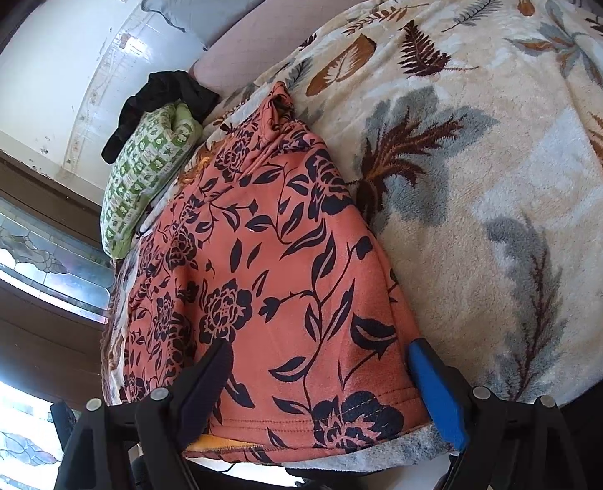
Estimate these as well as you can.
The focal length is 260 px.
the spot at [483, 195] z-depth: 119 mm
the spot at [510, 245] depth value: 99 mm
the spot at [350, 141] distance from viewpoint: 222 mm
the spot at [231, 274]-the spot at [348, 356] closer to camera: The spot at [348, 356]
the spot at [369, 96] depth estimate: 243 mm
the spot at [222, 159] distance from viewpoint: 356 mm
